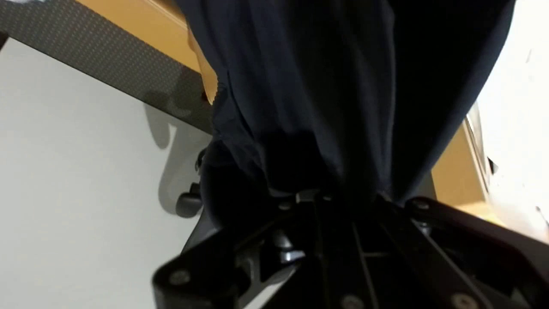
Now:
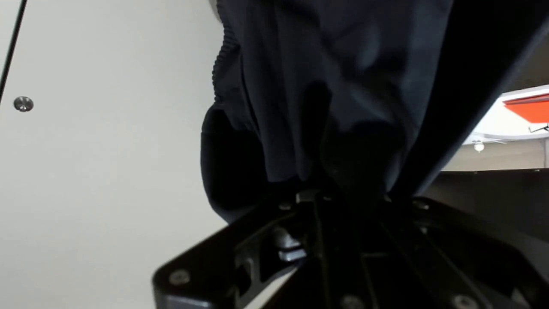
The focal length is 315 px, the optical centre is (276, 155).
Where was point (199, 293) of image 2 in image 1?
on the gripper
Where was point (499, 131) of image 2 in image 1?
hidden
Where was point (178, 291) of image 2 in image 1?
on the gripper
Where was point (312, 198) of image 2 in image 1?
on the gripper
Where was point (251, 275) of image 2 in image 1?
on the gripper
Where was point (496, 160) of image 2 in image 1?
hidden
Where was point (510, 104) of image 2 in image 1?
hidden
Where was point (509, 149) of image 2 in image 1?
hidden
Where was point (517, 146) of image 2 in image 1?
hidden
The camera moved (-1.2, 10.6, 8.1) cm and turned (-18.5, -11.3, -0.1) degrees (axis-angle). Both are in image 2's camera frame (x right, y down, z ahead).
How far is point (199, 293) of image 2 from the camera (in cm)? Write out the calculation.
In image 1: it moves with the camera, so can't triangulate
Estimated depth ≈ 8.4 cm
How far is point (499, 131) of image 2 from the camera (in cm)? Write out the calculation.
In image 1: hidden, so can't triangulate
Estimated depth ≈ 165.9 cm
